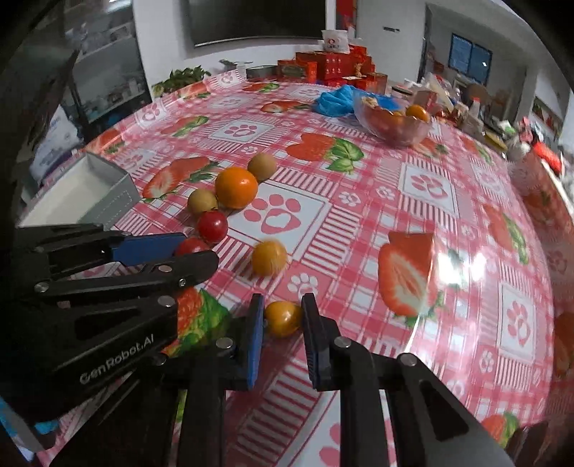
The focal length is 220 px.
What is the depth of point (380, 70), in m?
2.92
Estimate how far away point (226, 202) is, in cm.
16.8
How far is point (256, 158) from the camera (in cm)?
19.2
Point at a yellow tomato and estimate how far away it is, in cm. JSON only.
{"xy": [283, 318], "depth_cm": 11.2}
